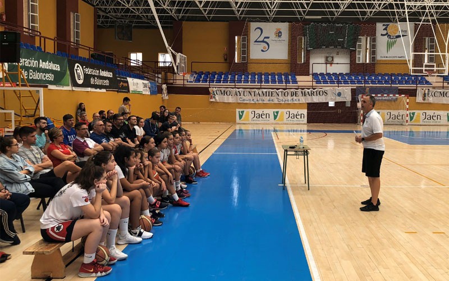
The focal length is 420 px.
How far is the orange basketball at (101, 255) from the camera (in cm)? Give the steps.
Edges: (102, 245), (102, 264)
Physical size ≈ 20.0 cm
Size in pixels = 264 - 245 = 19 px
Depth = focal length · physical size / size in pixels = 420 · 20.0 / 19 = 442.1 cm
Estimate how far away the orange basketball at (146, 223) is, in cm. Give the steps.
Edges: (146, 216), (146, 231)
Physical size ≈ 20.0 cm
Size in pixels = 231 - 216 = 15 px
Depth = focal length · physical size / size in pixels = 420 · 20.0 / 15 = 560.0 cm
